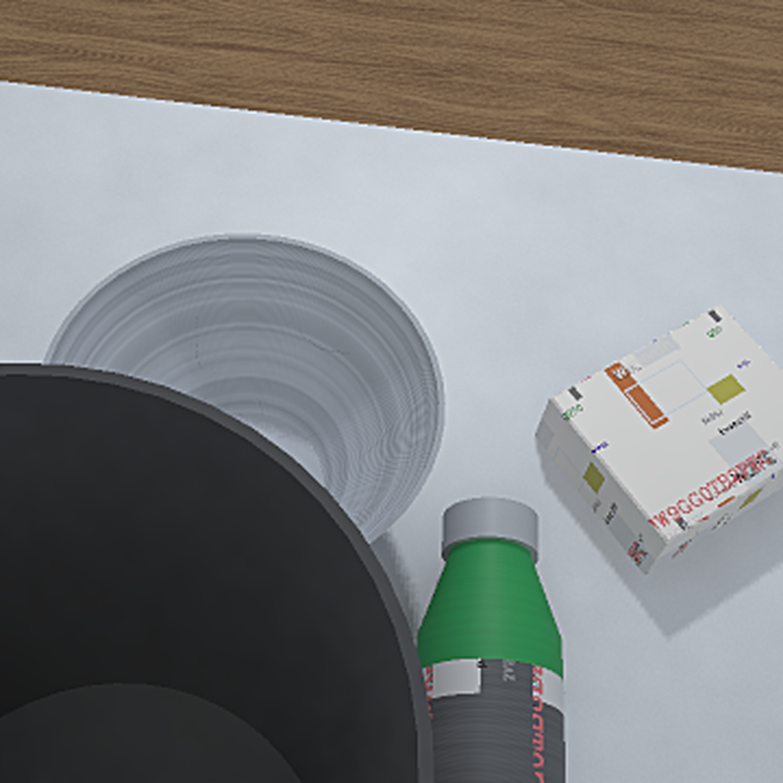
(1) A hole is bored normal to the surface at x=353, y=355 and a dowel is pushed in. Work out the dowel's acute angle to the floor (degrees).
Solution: approx. 31°
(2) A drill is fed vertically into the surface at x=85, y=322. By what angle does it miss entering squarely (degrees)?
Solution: approx. 70°
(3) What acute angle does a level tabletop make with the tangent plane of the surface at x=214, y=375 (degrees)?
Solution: approx. 55°
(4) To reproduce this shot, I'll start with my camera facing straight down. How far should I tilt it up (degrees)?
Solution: approx. 32°
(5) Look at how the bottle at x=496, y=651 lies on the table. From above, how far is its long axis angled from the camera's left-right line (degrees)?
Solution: approx. 87°
